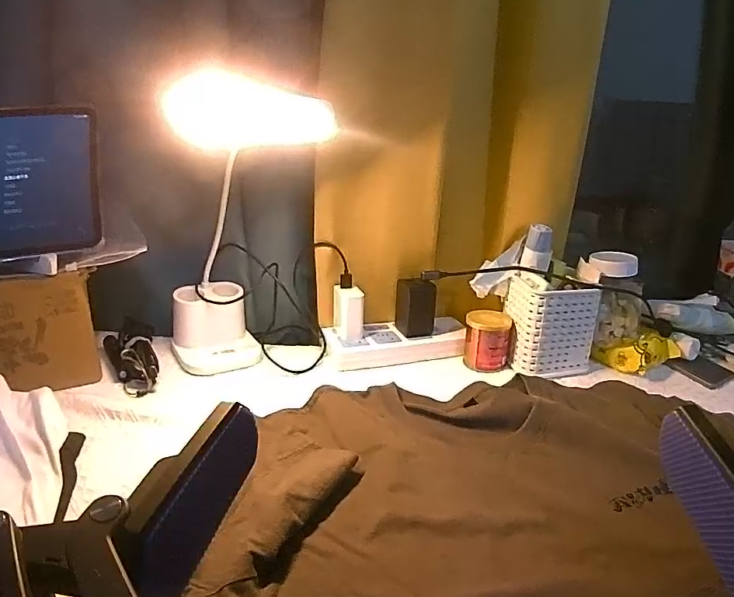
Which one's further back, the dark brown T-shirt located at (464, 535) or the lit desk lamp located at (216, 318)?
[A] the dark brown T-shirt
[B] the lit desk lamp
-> [B]
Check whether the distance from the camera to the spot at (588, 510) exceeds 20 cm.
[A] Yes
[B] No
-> [A]
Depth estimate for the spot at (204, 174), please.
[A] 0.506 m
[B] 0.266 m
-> [A]
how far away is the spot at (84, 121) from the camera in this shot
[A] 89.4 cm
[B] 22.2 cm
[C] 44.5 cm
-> [C]
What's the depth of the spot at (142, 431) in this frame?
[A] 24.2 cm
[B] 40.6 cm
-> [B]
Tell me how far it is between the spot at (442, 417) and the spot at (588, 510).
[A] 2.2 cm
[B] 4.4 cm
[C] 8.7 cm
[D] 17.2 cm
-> [D]
